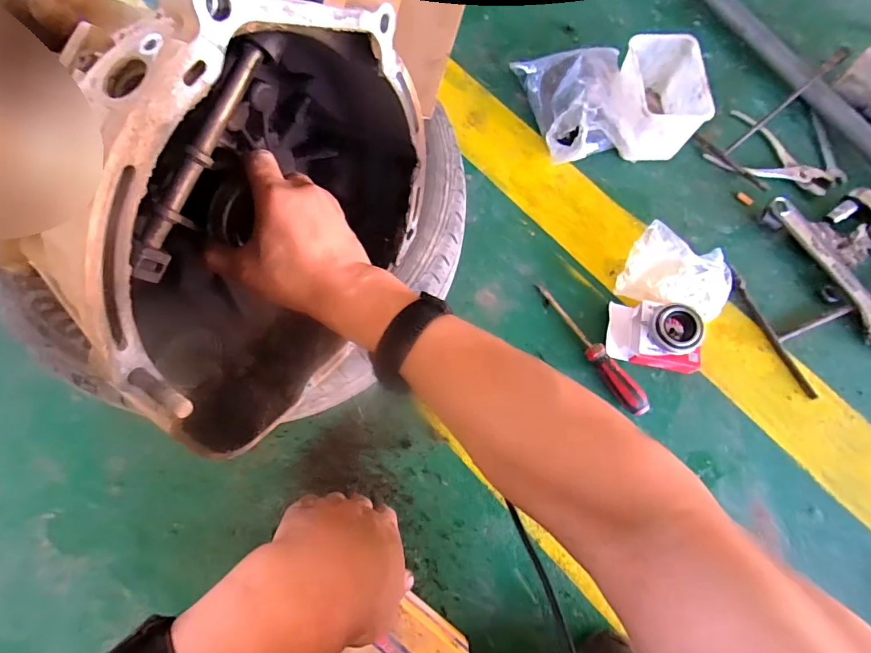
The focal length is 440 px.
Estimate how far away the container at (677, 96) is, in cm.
70.1
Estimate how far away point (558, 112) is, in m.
0.658
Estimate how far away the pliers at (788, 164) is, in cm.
71.3
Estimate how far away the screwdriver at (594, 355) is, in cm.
61.5
